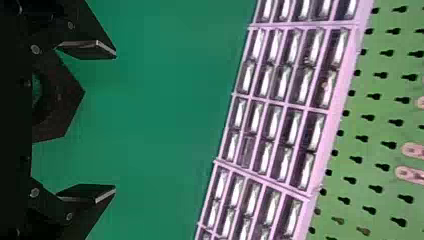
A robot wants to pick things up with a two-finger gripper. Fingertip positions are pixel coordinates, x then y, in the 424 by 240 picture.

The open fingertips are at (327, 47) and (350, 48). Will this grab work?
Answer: Yes

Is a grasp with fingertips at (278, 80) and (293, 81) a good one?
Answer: Yes

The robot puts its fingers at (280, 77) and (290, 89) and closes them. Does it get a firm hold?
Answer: No

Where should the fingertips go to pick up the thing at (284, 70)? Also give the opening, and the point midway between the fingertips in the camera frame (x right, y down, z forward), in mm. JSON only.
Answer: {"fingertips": [[276, 83], [294, 83]], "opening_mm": 37, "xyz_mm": [150, -80, 447]}

